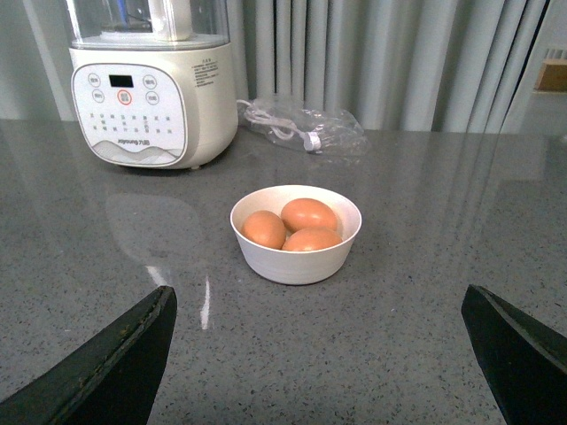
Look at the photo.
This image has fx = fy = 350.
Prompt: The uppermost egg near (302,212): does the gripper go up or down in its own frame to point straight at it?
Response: The gripper should go down.

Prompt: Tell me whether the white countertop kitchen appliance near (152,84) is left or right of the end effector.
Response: Left for the white countertop kitchen appliance near (152,84).

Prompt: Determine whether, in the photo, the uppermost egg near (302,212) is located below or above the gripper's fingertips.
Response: The uppermost egg near (302,212) appears above the gripper's fingertips in the photo.

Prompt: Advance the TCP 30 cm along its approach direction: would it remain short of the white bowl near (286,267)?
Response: no

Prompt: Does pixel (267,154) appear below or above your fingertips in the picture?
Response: Pixel (267,154) appears above the fingertips in the picture.

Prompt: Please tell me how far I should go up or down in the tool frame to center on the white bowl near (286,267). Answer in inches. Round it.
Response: Shift 4 in down.

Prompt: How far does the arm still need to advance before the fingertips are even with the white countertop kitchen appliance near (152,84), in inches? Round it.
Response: The white countertop kitchen appliance near (152,84): 15 in.

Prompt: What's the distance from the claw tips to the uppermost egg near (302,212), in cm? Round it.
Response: It measures 24 cm.

